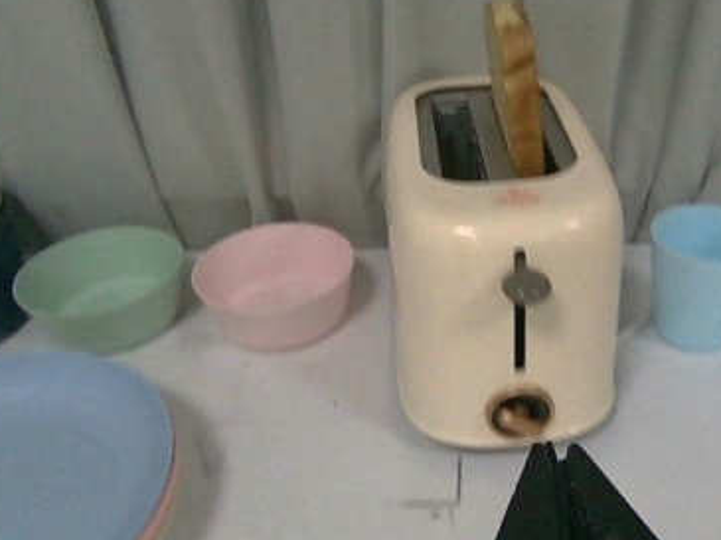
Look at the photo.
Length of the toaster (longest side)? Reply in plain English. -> Around 0.194 m long.
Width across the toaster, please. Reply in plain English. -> 0.128 m wide.
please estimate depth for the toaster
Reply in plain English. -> Roughly 0.408 m.
